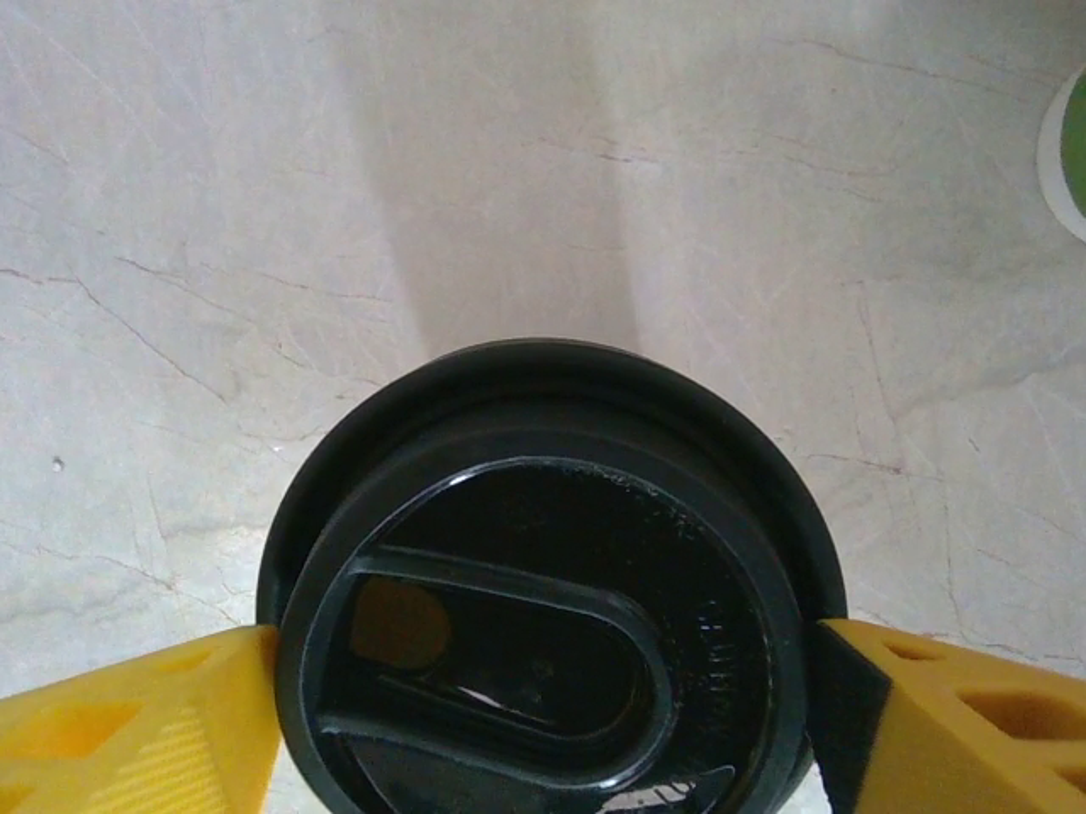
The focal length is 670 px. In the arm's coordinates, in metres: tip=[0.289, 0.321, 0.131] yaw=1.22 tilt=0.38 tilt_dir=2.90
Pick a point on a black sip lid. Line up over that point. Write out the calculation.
Black sip lid: pixel (543, 579)
Spot straight below the gripper: (545, 660)
Offset right in the image ≈ 0.000 m
Offset up in the image ≈ 0.015 m
Image right, in the arm's axes = (cos(yaw), sin(yaw)) = (cos(1.22), sin(1.22)) = (0.344, 0.939)
Image up, in the arm's axes = (-sin(yaw), cos(yaw)) = (-0.939, 0.344)
Move = offset right · image right + offset up · image up = 0.000 · (0.344, 0.939) + 0.015 · (-0.939, 0.344) = (-0.014, 0.005) m
Target = tip + move = (0.289, 0.321) + (-0.014, 0.005) = (0.275, 0.326) m
Distance to move = √((-0.014)² + 0.005²) = 0.015 m
Lined up already (within 0.02 m)? 0.015 < 0.02, so yes
